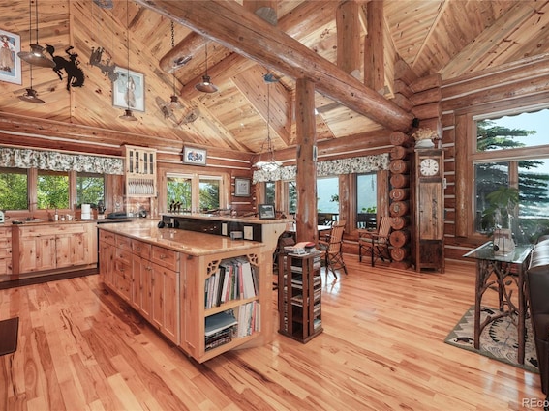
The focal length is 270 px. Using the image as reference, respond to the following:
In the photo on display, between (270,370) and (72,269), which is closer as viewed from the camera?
(270,370)

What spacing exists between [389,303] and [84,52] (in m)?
7.06

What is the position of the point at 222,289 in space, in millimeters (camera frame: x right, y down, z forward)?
(-433, 698, 2235)

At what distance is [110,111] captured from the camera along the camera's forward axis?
19.4 ft

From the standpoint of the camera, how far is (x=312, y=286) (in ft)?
8.64

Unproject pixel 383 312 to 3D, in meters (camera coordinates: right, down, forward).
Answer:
(1.29, 1.27, 3.17)

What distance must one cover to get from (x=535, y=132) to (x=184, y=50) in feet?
21.0

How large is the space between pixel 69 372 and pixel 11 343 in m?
0.95

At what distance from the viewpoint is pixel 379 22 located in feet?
14.4

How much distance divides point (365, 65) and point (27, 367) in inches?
219

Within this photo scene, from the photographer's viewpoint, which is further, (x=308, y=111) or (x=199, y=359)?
(x=308, y=111)

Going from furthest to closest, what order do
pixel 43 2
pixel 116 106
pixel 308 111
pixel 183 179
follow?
pixel 183 179 > pixel 116 106 > pixel 43 2 > pixel 308 111

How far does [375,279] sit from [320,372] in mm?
2714

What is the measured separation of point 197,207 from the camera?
7.61m

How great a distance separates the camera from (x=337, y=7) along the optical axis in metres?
4.03

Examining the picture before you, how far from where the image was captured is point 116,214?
5.73 metres

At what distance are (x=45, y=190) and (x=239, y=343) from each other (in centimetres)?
545

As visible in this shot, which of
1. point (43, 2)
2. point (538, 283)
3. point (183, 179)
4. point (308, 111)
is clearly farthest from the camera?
point (183, 179)

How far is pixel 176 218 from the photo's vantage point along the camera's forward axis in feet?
12.2

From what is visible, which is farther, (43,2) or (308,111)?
(43,2)

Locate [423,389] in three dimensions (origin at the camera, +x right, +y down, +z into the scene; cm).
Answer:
(105, 130, 190)

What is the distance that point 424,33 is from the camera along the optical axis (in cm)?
473

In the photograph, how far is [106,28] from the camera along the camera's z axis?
546cm
